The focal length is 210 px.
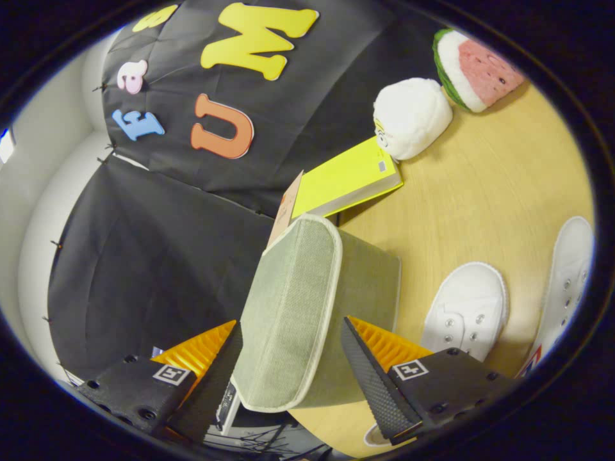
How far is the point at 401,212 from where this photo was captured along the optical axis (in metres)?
0.333

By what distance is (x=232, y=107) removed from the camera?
552mm

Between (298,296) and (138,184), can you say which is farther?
(138,184)

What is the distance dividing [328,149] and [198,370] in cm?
73.6

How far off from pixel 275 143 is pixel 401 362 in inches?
30.35

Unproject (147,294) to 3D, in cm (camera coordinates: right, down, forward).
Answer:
(-81.8, 37.9, 77.5)

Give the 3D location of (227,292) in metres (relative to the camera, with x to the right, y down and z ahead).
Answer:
(-0.399, 0.355, 0.936)

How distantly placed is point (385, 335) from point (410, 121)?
1.070 feet

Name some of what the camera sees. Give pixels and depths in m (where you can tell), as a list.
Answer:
- watermelon-slice plush (476, 68)
- green fabric storage box (362, 282): 0.209 m
- white plush toy (411, 116): 0.244 m
- wooden table (491, 192)
- yellow book (346, 178): 0.415 m

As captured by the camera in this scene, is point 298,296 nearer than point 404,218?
Yes

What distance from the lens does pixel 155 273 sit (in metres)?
0.820

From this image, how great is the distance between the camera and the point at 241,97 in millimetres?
512

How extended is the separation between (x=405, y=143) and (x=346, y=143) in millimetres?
380

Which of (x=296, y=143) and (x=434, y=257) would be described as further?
(x=296, y=143)

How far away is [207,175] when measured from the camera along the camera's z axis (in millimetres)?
906

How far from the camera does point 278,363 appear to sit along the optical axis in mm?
142

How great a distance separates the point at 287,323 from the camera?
16.1cm

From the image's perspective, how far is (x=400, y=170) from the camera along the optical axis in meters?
0.373
